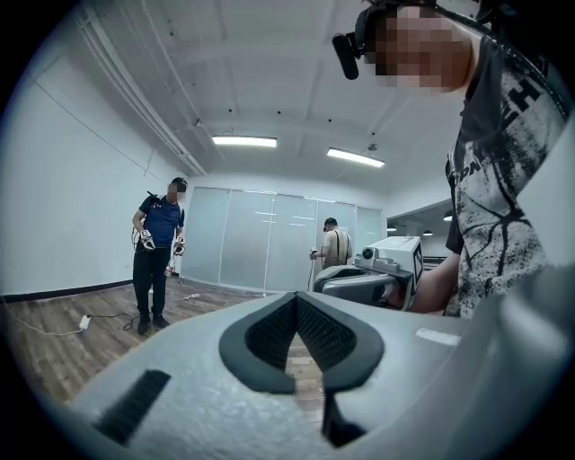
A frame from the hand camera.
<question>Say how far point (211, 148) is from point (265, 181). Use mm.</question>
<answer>1778 millimetres</answer>
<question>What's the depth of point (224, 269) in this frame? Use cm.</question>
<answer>300.7 centimetres</answer>
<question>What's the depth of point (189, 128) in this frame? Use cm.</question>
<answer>224.6 centimetres</answer>
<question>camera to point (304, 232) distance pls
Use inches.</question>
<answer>130.9 inches</answer>
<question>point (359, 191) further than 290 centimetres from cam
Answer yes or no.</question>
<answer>Yes</answer>
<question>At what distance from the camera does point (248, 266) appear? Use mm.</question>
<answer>3072 millimetres</answer>
